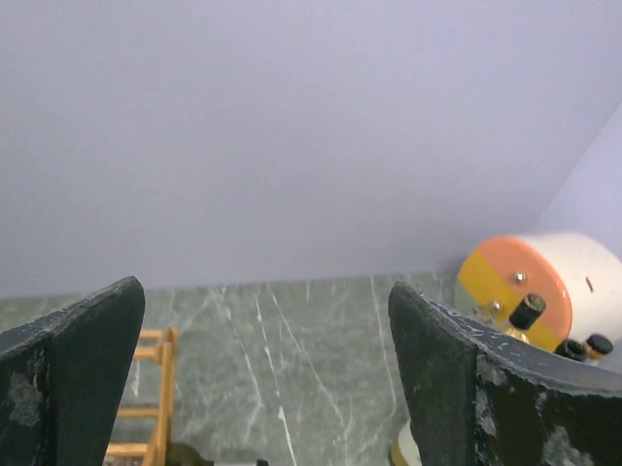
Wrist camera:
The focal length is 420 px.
Operator: How far from the camera would you say the rack at 166,388 is? Give it in cm.
Robot: 44.7
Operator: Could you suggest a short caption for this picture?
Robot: Gripper view over a marbled countertop
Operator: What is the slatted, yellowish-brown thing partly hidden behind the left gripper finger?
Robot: It looks like a small wooden rack with crossbars.
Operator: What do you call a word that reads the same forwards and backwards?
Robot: A palindrome
Operator: What is the direct line distance between the rack at 166,388 and the point at 428,156? Give it in cm.
Robot: 59.4
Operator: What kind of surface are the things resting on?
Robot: A grey-green, marble-patterned surface
